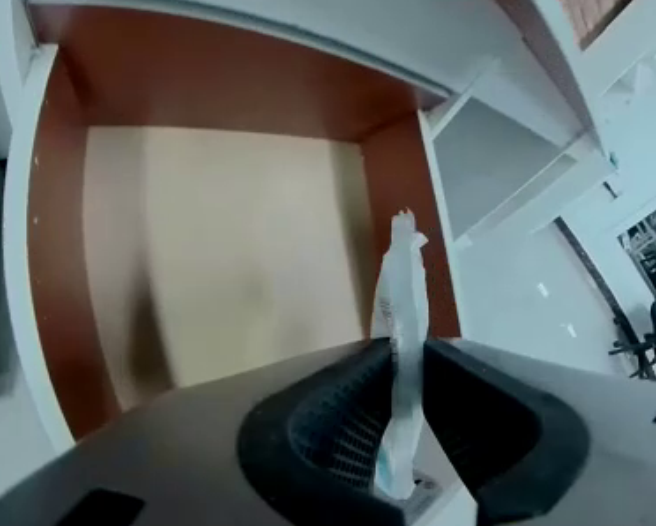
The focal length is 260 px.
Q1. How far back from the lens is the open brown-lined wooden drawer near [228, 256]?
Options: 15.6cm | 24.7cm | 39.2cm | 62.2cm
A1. 24.7cm

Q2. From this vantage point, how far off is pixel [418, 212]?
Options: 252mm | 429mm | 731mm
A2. 252mm

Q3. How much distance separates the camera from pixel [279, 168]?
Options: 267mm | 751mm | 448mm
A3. 267mm

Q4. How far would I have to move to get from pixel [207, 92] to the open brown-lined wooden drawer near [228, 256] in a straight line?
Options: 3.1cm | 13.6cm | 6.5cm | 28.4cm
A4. 13.6cm

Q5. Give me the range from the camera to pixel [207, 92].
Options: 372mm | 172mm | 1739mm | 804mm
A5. 172mm

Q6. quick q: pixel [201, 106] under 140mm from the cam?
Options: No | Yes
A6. No

